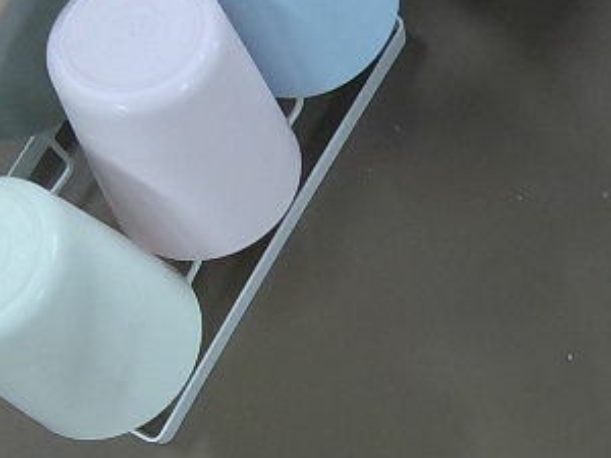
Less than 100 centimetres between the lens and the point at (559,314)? Yes.
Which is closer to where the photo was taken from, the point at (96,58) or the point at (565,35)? The point at (96,58).
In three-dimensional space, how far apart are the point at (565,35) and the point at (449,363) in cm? 16.7 centimetres.
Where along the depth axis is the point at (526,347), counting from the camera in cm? 41.6 centimetres.
